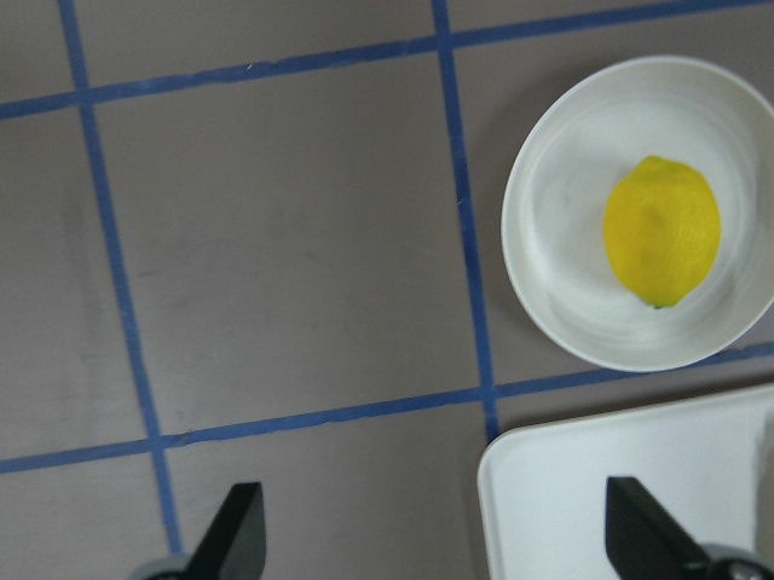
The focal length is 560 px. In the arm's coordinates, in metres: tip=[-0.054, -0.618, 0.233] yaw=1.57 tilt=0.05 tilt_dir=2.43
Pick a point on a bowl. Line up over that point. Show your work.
Bowl: pixel (683, 109)
Where the gripper would land: (397, 347)
Offset right in the image ≈ 0.192 m
Offset up in the image ≈ 0.156 m
Image right, in the arm's axes = (cos(yaw), sin(yaw)) = (cos(1.57), sin(1.57)) = (0.001, 1.000)
Image up, in the arm's axes = (-sin(yaw), cos(yaw)) = (-1.000, 0.001)
Move = offset right × image right + offset up × image up = 0.192 × (0.001, 1.000) + 0.156 × (-1.000, 0.001) = (-0.156, 0.192) m
Target = tip + move = (-0.054, -0.618) + (-0.156, 0.192) = (-0.210, -0.426) m
Distance to move = √((-0.156)² + 0.192²) = 0.247 m
Lined up before moving (within 0.02 m)? 0.247 ≥ 0.02, so no
